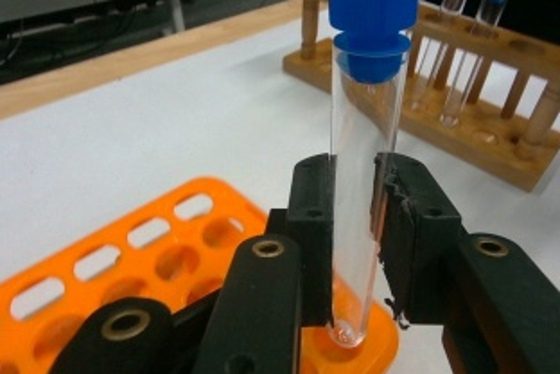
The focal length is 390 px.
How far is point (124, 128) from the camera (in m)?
0.299
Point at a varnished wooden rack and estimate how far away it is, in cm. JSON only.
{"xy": [508, 142], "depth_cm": 28.5}
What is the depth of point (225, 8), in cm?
212.8
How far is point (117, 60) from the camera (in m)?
0.419
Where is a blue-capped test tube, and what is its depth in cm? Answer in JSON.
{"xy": [455, 105], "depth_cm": 29.7}
